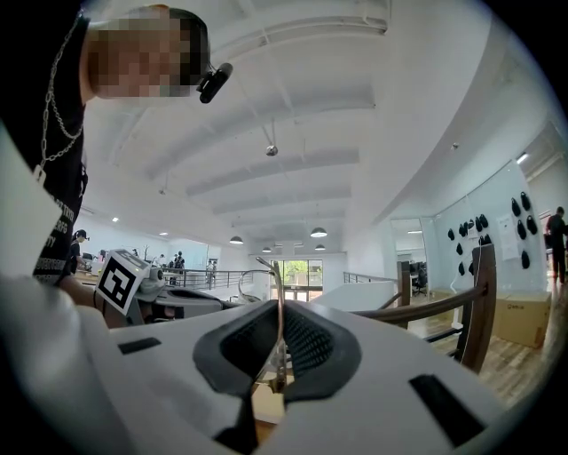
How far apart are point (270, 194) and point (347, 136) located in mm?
2740

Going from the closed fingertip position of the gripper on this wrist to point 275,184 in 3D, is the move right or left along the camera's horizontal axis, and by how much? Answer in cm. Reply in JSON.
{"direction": "left", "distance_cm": 26.6}

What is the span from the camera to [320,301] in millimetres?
1871

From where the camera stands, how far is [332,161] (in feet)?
9.36

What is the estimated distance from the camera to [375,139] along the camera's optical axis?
1.69 metres

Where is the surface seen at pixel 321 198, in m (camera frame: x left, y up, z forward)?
(-1.169, 1.026, 4.104)

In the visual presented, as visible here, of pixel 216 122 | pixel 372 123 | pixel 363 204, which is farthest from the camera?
pixel 363 204

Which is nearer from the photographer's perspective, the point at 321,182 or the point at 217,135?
the point at 217,135

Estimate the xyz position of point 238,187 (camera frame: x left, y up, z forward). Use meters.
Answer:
(1.442, 1.330, 3.914)

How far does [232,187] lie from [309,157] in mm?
2461

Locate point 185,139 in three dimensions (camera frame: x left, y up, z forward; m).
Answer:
(2.060, 1.896, 2.060)

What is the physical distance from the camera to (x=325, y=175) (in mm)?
3405

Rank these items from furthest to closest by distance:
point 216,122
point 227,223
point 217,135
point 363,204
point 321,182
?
point 227,223
point 321,182
point 363,204
point 217,135
point 216,122

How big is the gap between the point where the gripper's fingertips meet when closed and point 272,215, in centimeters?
531.2

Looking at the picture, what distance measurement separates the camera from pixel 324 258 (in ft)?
20.27

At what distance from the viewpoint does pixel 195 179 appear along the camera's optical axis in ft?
11.23

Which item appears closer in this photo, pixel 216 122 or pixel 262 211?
pixel 216 122

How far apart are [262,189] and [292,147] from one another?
175.1 centimetres

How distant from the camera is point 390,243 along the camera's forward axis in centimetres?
255.1

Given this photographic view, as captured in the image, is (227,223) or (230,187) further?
(227,223)

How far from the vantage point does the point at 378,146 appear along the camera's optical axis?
5.485 feet

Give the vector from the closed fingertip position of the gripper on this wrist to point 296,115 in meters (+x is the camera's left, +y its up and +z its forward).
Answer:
(-0.200, 1.924, 1.657)

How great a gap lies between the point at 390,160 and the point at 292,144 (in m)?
1.87

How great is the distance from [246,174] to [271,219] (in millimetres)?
2286

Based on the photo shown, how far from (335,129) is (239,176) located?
2620 mm

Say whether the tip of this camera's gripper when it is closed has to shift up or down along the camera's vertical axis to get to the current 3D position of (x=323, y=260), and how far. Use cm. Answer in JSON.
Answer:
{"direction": "down", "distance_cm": 137.3}

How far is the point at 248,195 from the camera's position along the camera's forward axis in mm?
4273
